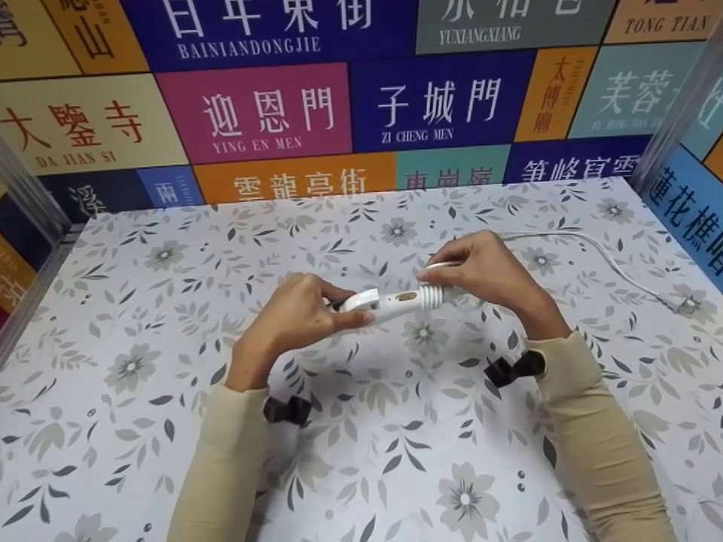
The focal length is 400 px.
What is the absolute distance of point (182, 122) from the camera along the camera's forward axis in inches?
27.83

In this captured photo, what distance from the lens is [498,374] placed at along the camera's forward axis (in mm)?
426

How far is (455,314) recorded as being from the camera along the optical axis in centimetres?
61.3

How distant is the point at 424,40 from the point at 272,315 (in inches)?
19.68

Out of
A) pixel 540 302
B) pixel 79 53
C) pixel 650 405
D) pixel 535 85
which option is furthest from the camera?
pixel 535 85

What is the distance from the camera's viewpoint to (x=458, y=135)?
759 millimetres

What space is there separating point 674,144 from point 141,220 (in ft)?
3.49

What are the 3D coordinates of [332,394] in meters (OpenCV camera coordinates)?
(-0.039, 0.166, 0.532)

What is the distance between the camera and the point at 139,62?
2.057ft

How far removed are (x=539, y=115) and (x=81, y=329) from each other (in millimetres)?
865

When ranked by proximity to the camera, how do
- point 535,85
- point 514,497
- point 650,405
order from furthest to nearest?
point 535,85 → point 650,405 → point 514,497

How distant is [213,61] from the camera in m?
0.64

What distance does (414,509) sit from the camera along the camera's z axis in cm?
43.6

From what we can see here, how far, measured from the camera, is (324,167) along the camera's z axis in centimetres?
79.0

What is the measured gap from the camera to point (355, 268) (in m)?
0.69

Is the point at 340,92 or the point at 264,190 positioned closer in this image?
the point at 340,92

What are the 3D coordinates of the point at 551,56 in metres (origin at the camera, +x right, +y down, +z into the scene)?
(0.319, -0.358, 0.662)

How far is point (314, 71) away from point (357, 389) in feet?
1.66

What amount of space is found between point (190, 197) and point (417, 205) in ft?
1.51

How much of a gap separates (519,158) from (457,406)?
544mm

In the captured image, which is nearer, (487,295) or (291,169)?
(487,295)

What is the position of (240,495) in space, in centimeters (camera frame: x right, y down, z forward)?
(-11.5, 21.4, 37.7)

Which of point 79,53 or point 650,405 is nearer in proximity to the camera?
point 650,405
